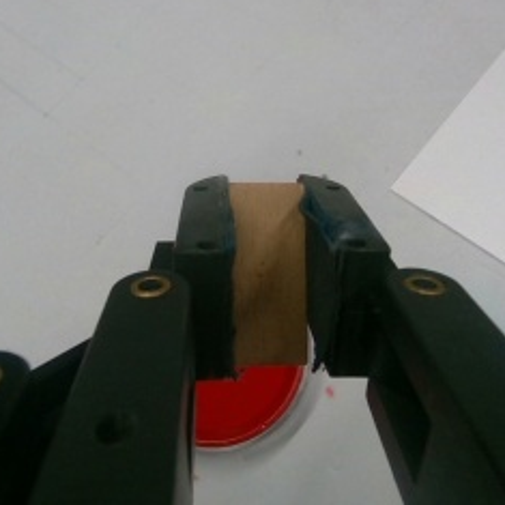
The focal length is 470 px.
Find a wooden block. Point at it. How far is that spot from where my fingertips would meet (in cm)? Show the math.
Where the fingertips would meet: at (259, 227), depth ≈ 10.8 cm
Wooden block: at (267, 269), depth ≈ 10.3 cm
Forward = object depth - fingertip depth = 10.3 - 10.8 = -0.5 cm
Right of the fingertips ≈ 0.2 cm
Down from the fingertips ≈ 0.9 cm
Total distance = √(forward² + right² + down²) = √((-0.5)² + 0.2² + 0.9²) = 1.0 cm
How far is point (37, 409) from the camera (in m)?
0.065
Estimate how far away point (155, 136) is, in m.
0.251
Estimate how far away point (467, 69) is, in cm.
24.2
